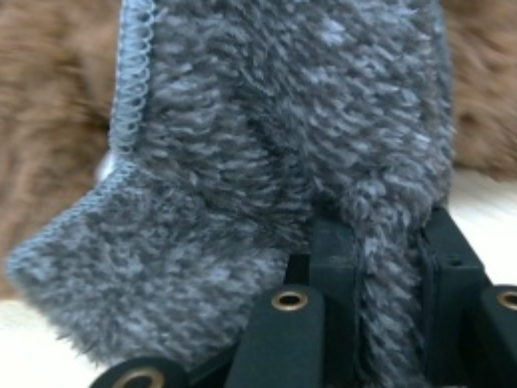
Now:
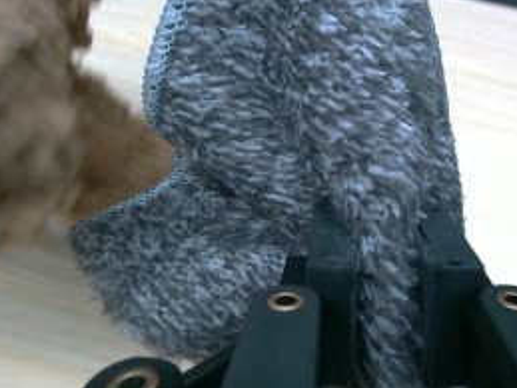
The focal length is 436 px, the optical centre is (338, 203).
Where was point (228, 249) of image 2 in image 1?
moved
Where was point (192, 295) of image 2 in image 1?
moved
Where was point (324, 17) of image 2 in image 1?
moved
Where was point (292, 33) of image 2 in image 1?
moved
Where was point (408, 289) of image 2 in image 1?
moved
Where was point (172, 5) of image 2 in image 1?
moved
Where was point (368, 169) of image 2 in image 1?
moved
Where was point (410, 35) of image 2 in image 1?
moved
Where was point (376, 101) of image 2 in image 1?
moved
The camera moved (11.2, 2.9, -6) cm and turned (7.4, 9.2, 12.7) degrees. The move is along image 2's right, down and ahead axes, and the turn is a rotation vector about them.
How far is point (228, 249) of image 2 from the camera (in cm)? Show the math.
In image 1: it moved, so can't triangulate
Depth: about 10.5 cm
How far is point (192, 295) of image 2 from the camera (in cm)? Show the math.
In image 1: it moved, so can't triangulate
Depth: about 10.1 cm
